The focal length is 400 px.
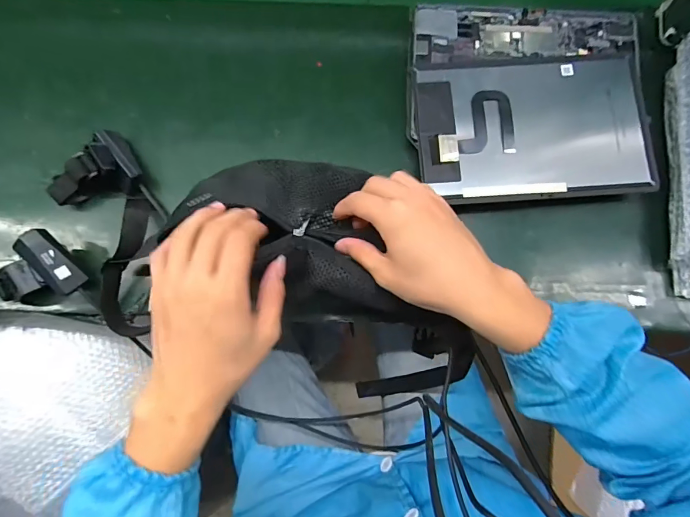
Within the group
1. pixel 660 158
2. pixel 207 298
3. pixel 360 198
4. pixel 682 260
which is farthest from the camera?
pixel 660 158

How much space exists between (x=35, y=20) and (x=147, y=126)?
0.176 m

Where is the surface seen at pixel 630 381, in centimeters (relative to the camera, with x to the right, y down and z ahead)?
(21.3, 9.2, 29.1)

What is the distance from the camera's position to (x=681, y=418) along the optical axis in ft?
0.955

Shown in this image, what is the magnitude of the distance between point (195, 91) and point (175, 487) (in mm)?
423

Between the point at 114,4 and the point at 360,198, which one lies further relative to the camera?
the point at 114,4

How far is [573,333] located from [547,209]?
218 millimetres

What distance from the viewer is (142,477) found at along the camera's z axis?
27.8 centimetres

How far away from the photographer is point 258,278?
0.331m

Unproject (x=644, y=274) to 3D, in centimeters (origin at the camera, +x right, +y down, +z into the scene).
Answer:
(32.4, 1.8, 42.4)

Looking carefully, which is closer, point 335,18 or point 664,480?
point 664,480

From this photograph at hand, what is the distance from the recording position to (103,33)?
49.1cm

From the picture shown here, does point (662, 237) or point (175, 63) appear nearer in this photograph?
point (662, 237)

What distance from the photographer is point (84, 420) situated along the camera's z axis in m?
0.542

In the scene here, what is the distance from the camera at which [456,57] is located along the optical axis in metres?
0.453

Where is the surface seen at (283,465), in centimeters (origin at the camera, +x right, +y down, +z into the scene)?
(-8.3, 28.0, 53.9)

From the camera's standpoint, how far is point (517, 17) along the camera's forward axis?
460mm

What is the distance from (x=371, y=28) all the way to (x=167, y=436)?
48.3 centimetres

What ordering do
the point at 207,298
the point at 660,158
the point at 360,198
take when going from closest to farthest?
the point at 207,298
the point at 360,198
the point at 660,158

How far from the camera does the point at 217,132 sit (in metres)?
0.480

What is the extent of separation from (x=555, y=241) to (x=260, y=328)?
1.149 feet

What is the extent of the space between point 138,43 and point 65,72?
3.52 inches

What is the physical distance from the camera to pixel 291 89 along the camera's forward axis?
1.593ft
